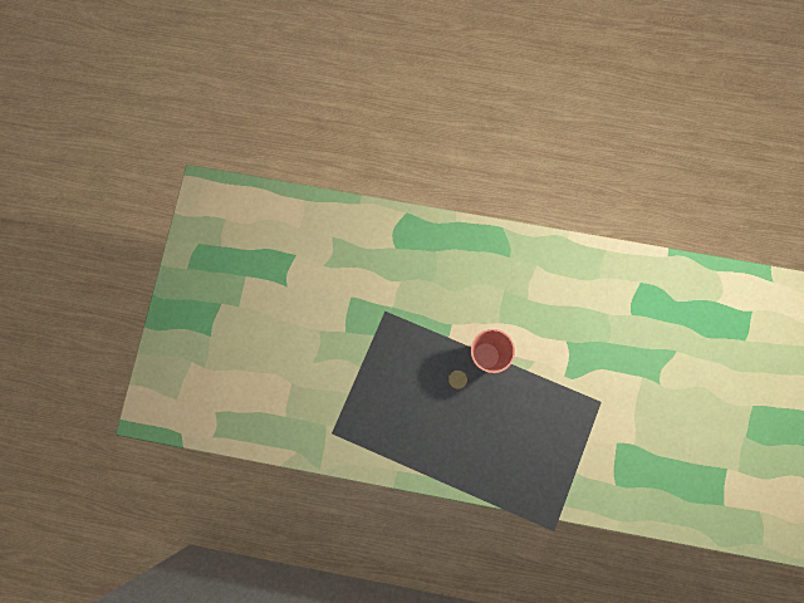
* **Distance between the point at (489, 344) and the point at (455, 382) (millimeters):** 97
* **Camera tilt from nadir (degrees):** 10
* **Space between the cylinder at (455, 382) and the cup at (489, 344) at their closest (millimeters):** 23
